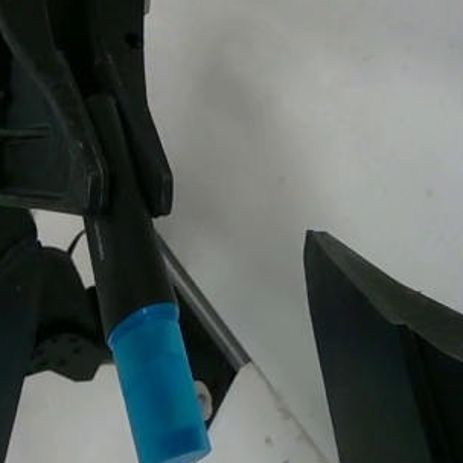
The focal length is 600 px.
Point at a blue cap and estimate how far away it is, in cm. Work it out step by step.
Pixel: (146, 343)
Edge pixels: (124, 397), (192, 381)
Size in pixels = √((192 - 124)² + (397 - 381)²) = 70 px
Real size ≈ 1.7 cm
Depth = focal length · real size / size in pixels = 600 · 1.7 / 70 = 14.6 cm
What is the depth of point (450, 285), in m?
0.30
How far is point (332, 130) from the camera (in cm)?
38.2
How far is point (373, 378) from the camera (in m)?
0.09
